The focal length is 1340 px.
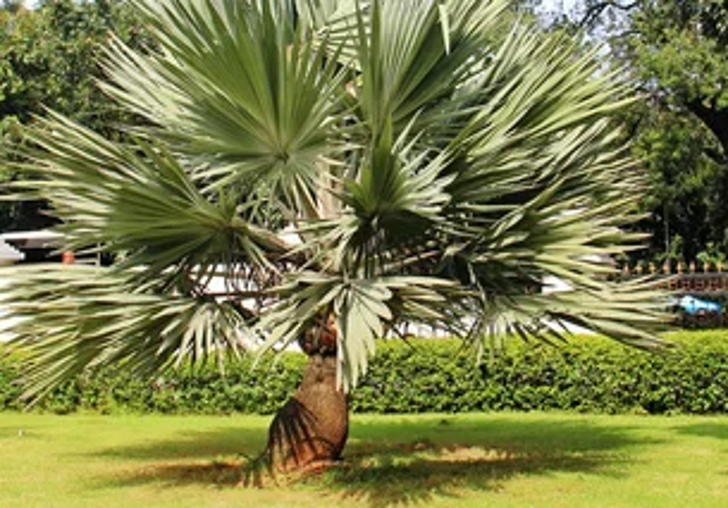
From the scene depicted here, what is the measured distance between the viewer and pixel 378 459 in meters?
10.9

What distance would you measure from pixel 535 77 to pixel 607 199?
109 cm

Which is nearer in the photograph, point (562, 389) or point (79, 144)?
point (79, 144)

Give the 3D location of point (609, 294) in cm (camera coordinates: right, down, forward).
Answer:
(164, 27, 904)

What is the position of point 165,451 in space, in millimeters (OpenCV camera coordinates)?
(-1789, 1785, 12164)

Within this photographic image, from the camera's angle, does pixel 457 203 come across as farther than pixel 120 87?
No

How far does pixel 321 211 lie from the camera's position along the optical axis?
994 centimetres

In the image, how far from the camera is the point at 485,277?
30.8ft

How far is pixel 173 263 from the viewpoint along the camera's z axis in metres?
9.33

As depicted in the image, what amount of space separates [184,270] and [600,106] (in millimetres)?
3167

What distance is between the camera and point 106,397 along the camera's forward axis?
53.6 ft

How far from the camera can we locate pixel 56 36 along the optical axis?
32339 millimetres

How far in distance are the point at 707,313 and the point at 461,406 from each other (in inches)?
261

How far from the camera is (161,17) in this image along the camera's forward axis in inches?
366

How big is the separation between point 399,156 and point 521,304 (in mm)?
1331

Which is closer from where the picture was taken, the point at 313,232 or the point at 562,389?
the point at 313,232

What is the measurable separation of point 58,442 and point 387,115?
6075 millimetres

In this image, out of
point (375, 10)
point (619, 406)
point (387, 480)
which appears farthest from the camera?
point (619, 406)

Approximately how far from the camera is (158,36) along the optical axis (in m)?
9.31

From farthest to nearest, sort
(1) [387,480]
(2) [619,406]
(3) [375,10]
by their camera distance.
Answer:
(2) [619,406], (1) [387,480], (3) [375,10]

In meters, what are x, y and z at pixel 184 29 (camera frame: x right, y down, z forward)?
(-1.17, -1.46, 8.69)

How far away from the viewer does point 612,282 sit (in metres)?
9.82

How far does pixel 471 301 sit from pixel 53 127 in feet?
10.3
